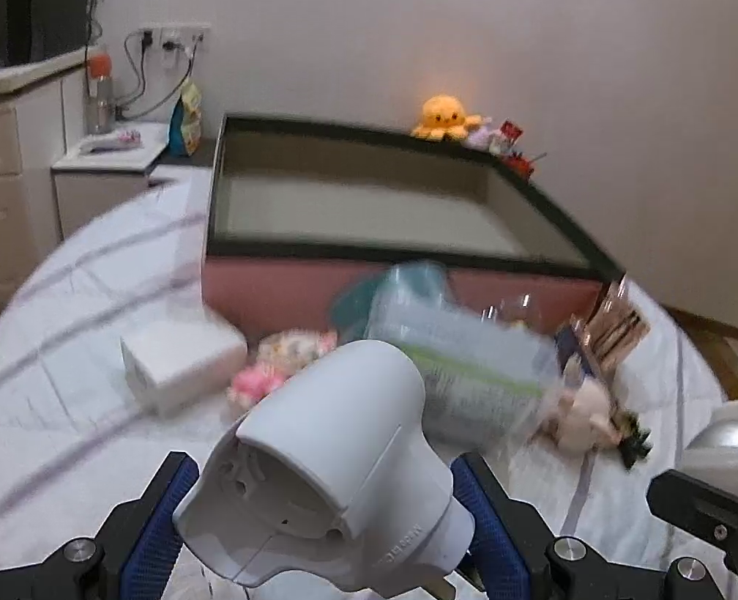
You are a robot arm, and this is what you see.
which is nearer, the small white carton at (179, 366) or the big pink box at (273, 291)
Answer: The small white carton, I think.
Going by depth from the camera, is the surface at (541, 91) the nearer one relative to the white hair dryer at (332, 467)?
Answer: No.
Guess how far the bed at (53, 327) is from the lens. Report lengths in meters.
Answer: It's about 0.201 m away.
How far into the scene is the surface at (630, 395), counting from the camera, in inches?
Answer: Close to 10.7 in.
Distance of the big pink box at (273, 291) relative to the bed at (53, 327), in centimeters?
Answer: About 12.5 cm, straight-line.
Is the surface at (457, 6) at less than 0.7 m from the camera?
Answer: No.
